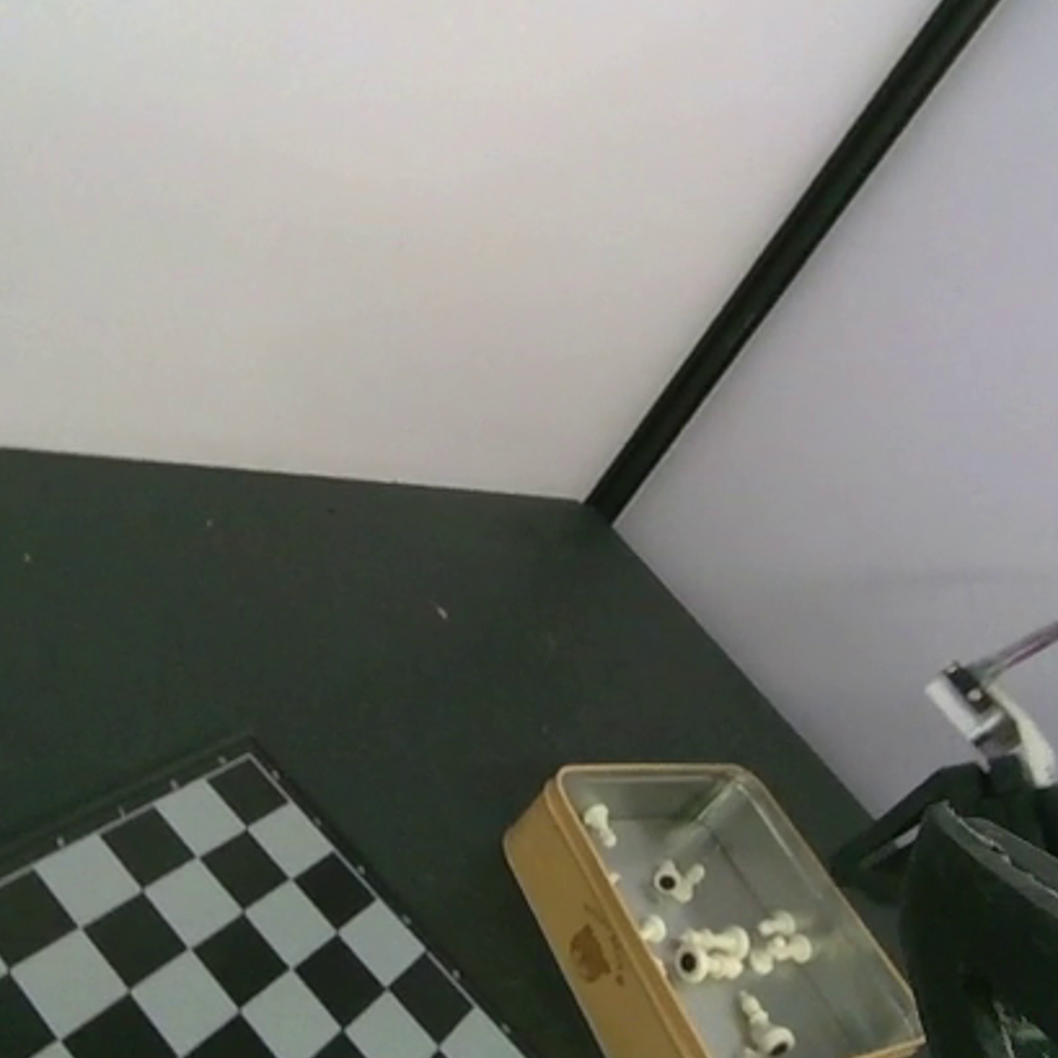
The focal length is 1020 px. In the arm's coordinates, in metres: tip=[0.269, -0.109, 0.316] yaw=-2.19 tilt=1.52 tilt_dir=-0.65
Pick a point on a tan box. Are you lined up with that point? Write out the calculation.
Tan box: at (676, 1038)
Going straight down, the gripper lands: below the picture
Gap right in the picture ≈ 0.254 m
Gap up in the picture ≈ 0.219 m
Picture right, in the arm's axes = (cos(yaw), sin(yaw)) = (cos(-2.19), sin(-2.19)) = (-0.580, -0.814)
Picture up, in the arm's axes = (-sin(yaw), cos(yaw)) = (0.814, -0.580)
Move = gap right * picture right + gap up * picture up = 0.254 * (-0.580, -0.814) + 0.219 * (0.814, -0.580) = (0.031, -0.334) m
Target = tip + move = (0.269, -0.109) + (0.031, -0.334) = (0.300, -0.443) m
Distance to move = sqrt(0.031^2 + (-0.334)^2) = 0.335 m
Lined up (within 0.02 m)? 0.335 >= 0.02, so no
